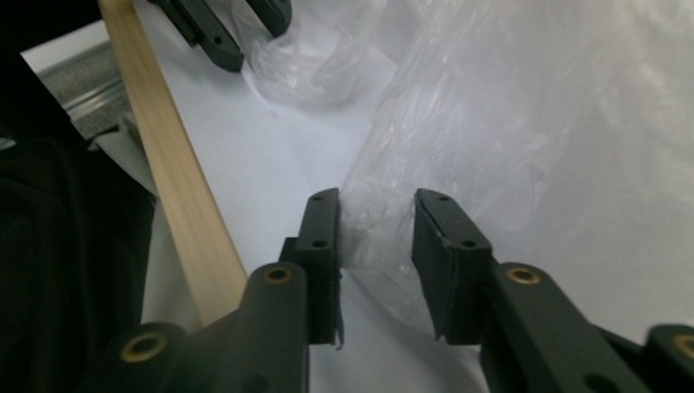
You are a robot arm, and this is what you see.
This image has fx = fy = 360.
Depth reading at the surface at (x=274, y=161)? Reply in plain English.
Measured from the camera, the surface at (x=274, y=161) is 14.9 cm away.
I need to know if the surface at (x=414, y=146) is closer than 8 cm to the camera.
Nope.
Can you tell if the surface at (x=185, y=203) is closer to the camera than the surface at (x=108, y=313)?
Yep.
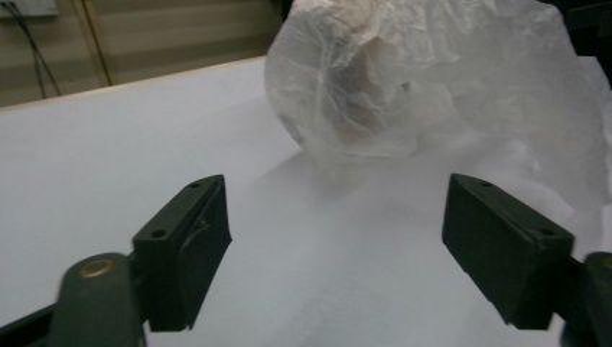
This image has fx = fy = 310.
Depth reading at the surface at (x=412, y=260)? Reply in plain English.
Measured from the camera, the surface at (x=412, y=260) is 20.7 cm away.
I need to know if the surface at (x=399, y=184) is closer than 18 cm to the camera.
Nope.
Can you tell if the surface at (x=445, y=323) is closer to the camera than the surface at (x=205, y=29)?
Yep.
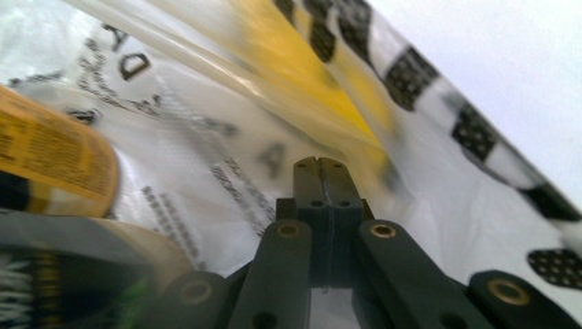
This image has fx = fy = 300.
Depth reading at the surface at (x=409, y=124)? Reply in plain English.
Measured from the camera, the surface at (x=409, y=124) is 9.7 cm away.
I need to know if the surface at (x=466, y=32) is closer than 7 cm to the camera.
Nope.
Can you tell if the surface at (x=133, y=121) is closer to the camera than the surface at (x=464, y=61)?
Yep.
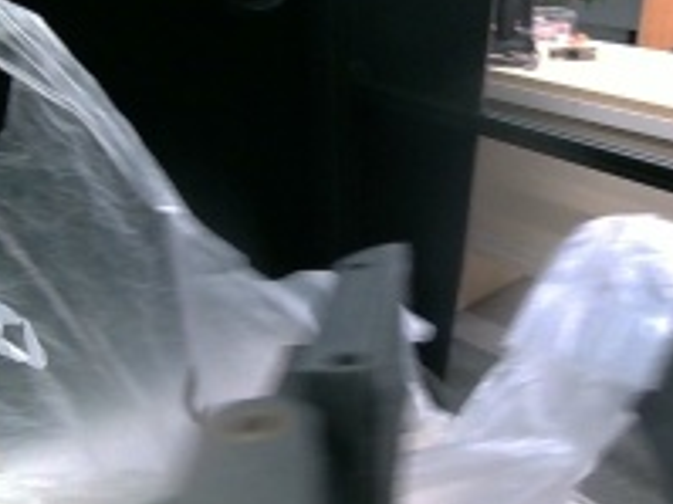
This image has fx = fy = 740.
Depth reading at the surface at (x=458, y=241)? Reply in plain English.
Measured from the camera, the surface at (x=458, y=241) is 151.7 cm away.
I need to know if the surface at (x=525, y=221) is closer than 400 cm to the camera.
Yep.
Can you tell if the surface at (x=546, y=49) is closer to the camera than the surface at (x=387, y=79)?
Nope.
